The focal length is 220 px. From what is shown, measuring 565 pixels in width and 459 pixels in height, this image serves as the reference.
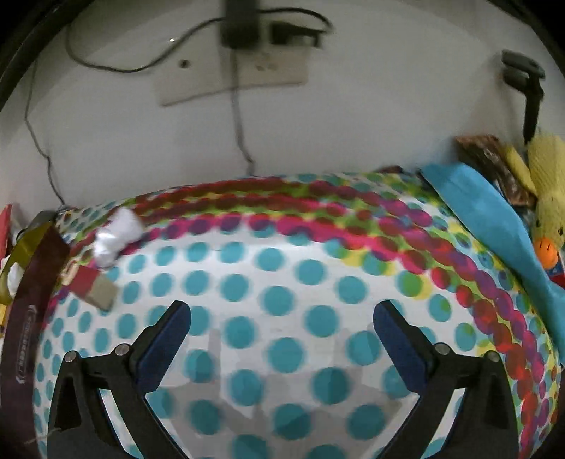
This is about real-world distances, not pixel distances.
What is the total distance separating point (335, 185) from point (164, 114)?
0.225m

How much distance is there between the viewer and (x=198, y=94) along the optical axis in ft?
0.615

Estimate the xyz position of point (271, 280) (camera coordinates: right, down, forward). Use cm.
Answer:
(-0.8, 3.1, 16.3)

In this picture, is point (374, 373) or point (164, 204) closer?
point (374, 373)

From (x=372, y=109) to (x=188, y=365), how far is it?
0.307m

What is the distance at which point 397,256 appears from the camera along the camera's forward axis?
16.9cm

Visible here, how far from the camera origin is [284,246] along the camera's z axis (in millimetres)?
186

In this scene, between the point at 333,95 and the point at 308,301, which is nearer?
the point at 308,301

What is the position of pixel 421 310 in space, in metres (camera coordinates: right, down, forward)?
(0.104, 0.053, 0.133)

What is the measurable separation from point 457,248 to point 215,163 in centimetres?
29.7

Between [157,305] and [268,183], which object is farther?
[268,183]

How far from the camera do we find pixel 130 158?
9.20 inches

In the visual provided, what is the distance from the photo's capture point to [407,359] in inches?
2.63

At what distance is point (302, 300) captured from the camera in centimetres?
15.0

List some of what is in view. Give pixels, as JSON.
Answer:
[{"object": "yellow plush duck", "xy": [547, 212]}, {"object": "blue cloth", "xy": [494, 226]}]

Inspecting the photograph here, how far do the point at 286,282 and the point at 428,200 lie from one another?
203mm

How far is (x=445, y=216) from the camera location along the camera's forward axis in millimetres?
200

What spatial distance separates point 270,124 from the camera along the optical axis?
0.224 m
